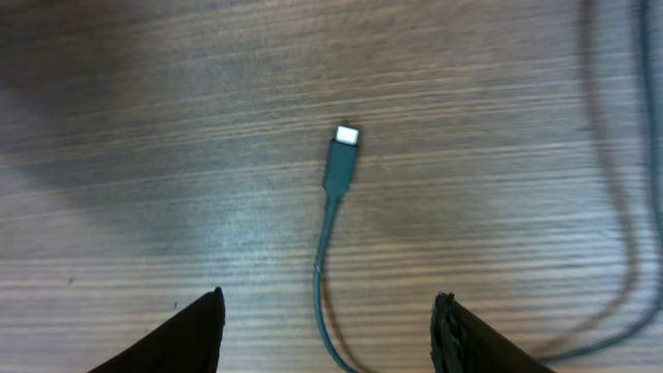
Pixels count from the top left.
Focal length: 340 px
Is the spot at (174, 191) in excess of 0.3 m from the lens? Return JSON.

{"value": false}

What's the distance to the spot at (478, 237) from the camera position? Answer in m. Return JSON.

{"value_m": 0.160}

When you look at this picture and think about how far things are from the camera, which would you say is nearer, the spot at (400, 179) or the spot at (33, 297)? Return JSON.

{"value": "spot at (400, 179)"}

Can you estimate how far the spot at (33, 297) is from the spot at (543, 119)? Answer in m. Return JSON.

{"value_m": 0.293}

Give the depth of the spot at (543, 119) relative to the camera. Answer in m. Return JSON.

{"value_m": 0.134}

